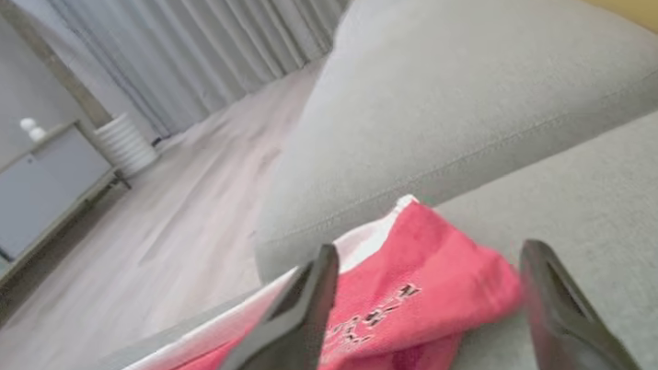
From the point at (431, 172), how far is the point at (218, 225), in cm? 134.7
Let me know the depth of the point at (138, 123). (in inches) 156.0
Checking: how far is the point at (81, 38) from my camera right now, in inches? 148.2
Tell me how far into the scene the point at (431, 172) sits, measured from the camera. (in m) 0.479
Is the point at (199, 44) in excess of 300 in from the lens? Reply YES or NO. NO
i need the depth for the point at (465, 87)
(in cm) 53.0
